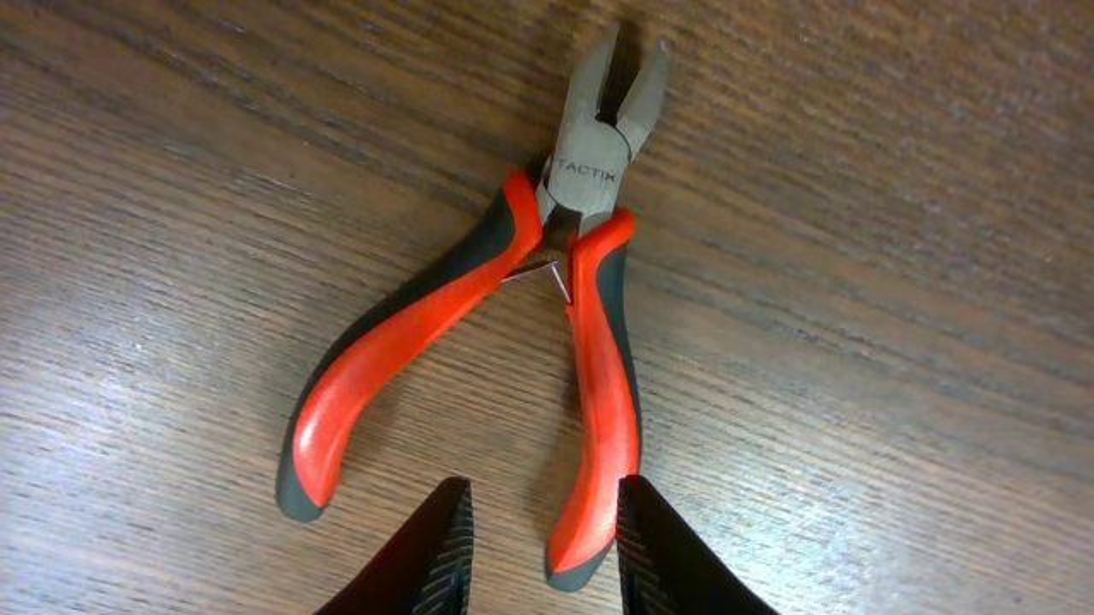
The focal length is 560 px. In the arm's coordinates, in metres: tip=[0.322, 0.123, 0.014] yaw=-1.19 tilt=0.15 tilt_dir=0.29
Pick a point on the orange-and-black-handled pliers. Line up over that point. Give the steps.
Orange-and-black-handled pliers: pixel (423, 308)
Going straight down, the gripper lands at: (542, 425)
Gap right in the picture ≈ -0.021 m
Gap up in the picture ≈ 0.030 m
Picture right, in the arm's axes = (cos(yaw), sin(yaw)) = (cos(-1.19), sin(-1.19)) = (0.372, -0.928)
Picture up, in the arm's axes = (-sin(yaw), cos(yaw)) = (0.928, 0.372)
Move = gap right · picture right + gap up · picture up = -0.021 · (0.372, -0.928) + 0.030 · (0.928, 0.372) = (0.020, 0.031) m
Goal = tip + move = (0.322, 0.123) + (0.020, 0.031) = (0.342, 0.154) m
Distance to move = √(0.020² + 0.031²) = 0.037 m
Already lined up (within 0.02 m)? 0.037 ≥ 0.02, so no
